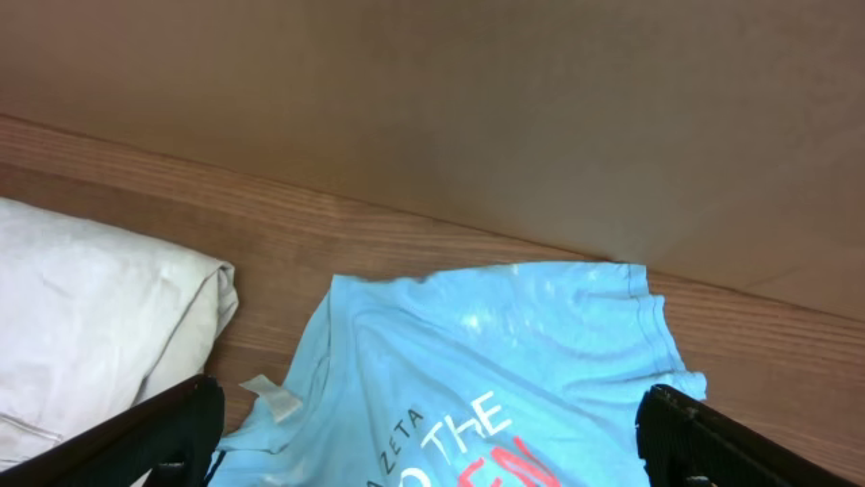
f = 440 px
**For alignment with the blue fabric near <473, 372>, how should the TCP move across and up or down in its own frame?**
It's 37 millimetres right and 213 millimetres down in the gripper's frame.

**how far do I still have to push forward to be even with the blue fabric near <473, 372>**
242 millimetres in the pointing direction.

